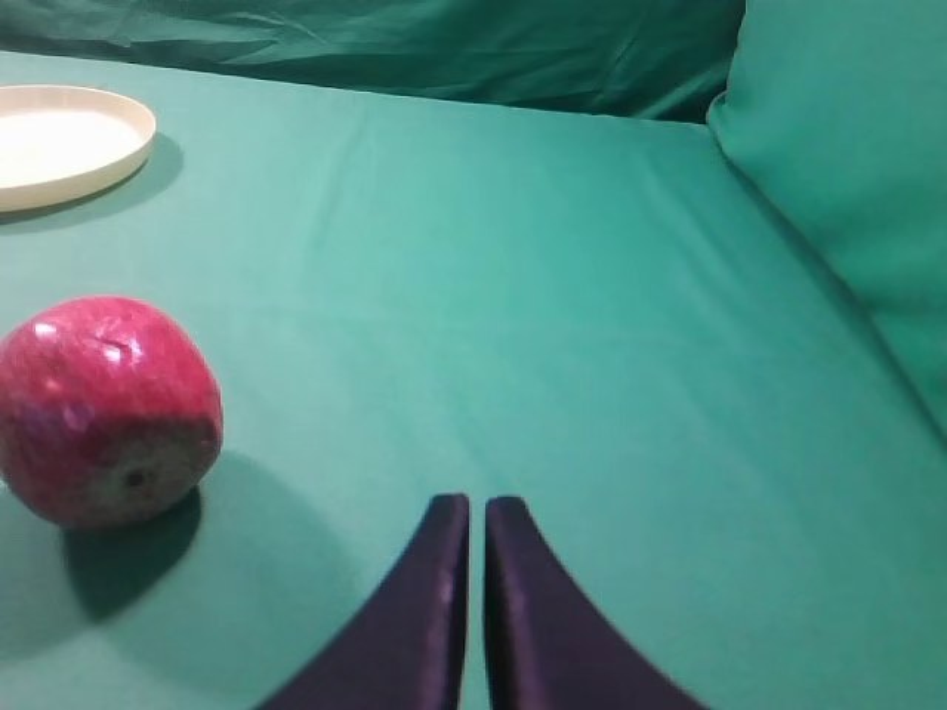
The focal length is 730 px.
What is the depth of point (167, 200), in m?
0.477
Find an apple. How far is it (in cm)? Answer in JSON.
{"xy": [108, 411], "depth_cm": 23.3}
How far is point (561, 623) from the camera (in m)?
0.080
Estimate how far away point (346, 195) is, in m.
0.502
